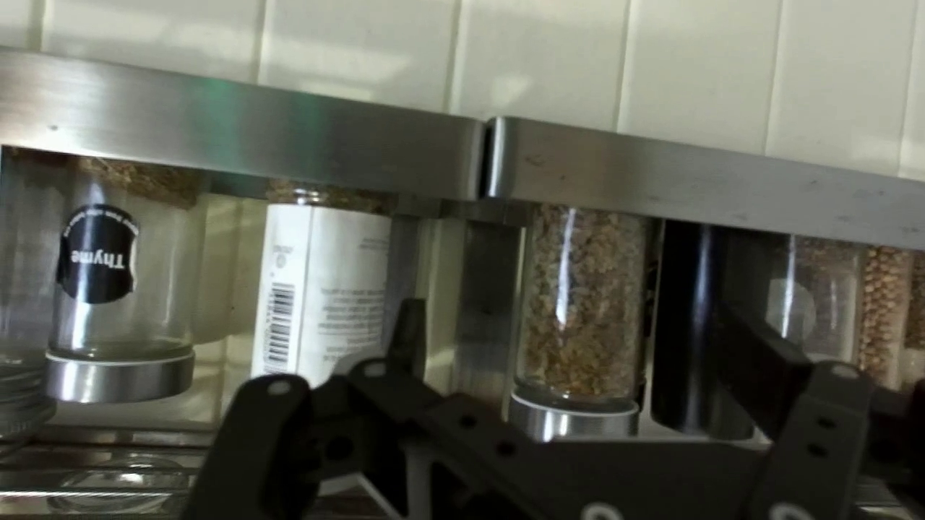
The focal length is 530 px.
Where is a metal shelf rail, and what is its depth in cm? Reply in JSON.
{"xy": [694, 181], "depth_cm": 17.0}
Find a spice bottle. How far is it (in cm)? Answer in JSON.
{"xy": [578, 302], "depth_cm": 16.9}
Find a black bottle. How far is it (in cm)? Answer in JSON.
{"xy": [690, 325], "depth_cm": 20.7}
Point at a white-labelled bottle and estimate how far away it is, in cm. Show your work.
Location: (318, 280)
Opposite edges: (259, 280), (385, 291)
Apparent size = √((385 - 259)² + (291 - 280)²) = 126 px
True size ≈ 3.9 cm
Distance from the camera = focal length · true size / apparent size = 530 · 3.9 / 126 = 16.4 cm
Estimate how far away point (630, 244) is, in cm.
17.1
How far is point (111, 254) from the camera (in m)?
0.167
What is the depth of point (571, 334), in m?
0.170
